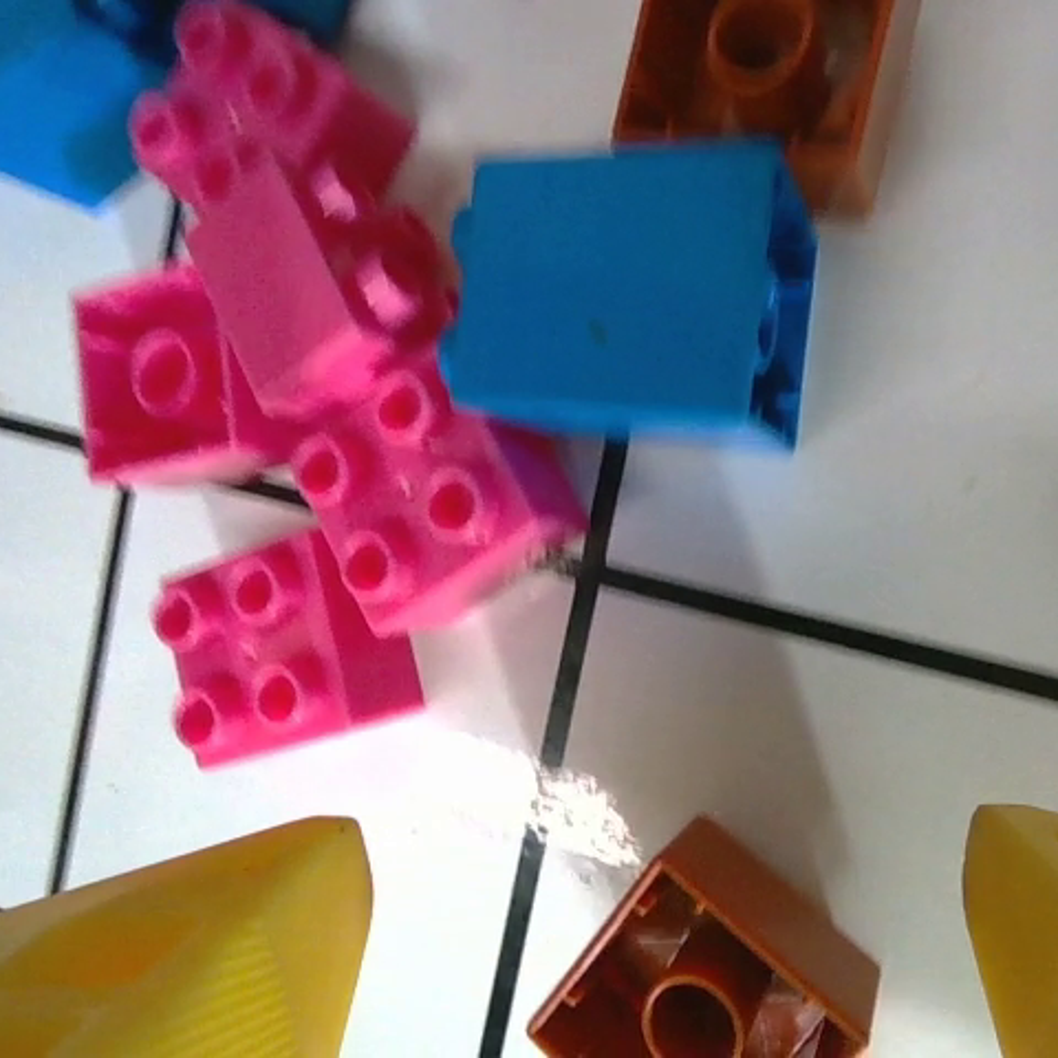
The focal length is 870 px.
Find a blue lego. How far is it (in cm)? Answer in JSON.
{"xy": [640, 276], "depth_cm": 10.0}
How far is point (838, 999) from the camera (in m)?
0.11
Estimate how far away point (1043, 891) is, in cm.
7.6
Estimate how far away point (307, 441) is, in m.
0.13
